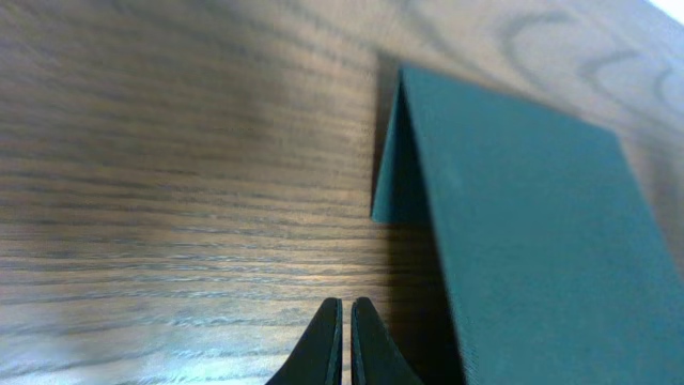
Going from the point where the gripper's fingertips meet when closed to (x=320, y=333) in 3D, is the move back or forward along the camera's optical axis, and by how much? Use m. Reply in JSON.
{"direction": "back", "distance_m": 0.024}

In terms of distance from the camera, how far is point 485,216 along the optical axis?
0.494ft

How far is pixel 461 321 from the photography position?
12.4 cm

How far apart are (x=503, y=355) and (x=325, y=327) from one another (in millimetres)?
88

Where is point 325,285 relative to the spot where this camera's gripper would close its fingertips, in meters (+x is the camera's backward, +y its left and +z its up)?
(-0.073, 0.008, -0.010)

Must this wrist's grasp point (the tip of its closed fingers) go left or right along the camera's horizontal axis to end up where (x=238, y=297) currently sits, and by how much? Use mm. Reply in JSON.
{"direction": "left", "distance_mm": 44}

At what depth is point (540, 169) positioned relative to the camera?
0.609 ft

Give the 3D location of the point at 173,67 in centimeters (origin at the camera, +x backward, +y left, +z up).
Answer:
(-13.9, 6.9, 5.1)

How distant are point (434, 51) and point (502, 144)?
74 mm

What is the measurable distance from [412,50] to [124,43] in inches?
5.64

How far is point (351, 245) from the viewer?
176mm

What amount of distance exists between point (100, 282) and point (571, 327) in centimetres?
19.2

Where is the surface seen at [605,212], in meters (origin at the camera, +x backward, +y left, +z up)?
(-0.203, -0.154, -0.011)

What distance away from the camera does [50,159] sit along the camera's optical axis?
0.392ft

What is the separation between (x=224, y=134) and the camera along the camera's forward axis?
0.486 feet

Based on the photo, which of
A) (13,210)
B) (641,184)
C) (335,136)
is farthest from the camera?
(641,184)

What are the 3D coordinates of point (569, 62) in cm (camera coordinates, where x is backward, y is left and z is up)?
(-28.1, -18.4, 10.7)

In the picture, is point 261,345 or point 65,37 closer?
point 65,37

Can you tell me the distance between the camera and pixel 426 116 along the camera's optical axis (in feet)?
0.514

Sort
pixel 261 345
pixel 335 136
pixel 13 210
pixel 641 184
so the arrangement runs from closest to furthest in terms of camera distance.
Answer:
pixel 13 210 < pixel 261 345 < pixel 335 136 < pixel 641 184

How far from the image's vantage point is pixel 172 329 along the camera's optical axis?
0.444 feet

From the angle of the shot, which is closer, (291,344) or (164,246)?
(164,246)

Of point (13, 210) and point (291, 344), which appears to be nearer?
point (13, 210)

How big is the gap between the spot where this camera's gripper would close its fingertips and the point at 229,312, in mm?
71

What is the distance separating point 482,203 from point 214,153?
4.63 inches

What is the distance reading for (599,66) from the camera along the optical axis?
30.3 cm

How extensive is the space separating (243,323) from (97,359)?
52 millimetres
